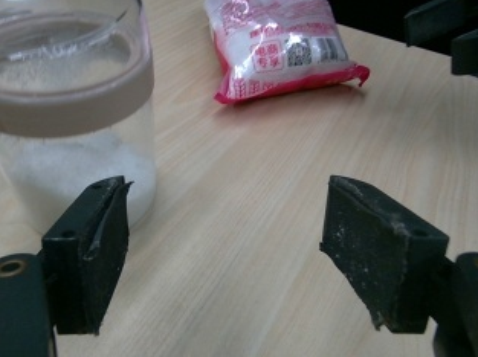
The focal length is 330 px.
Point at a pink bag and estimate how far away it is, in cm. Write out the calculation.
Pixel: (281, 43)
Edge pixels: (216, 48), (340, 33)
Apparent span = √((340 - 216)² + (48 - 33)²) = 125 px
True span ≈ 10.7 cm
Depth = focal length × true span / apparent span = 330 × 10.7 / 125 = 28.2 cm
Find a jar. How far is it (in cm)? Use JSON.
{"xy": [60, 83], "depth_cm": 11.6}
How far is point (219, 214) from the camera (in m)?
0.199
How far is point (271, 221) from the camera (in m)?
0.198
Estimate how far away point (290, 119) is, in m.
0.273
